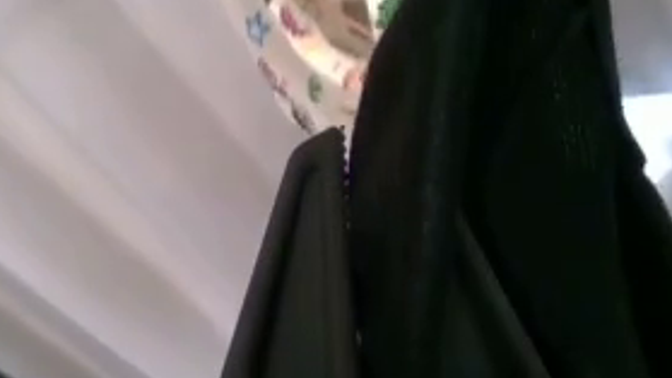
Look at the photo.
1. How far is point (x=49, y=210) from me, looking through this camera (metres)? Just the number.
1.009
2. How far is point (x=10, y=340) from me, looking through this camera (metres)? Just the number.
1.081
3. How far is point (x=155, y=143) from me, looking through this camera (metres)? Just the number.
1.042
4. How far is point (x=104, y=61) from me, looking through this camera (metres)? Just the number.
0.932
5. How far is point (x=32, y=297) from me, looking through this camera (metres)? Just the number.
1.070
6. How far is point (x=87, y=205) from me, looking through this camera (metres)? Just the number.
1.043
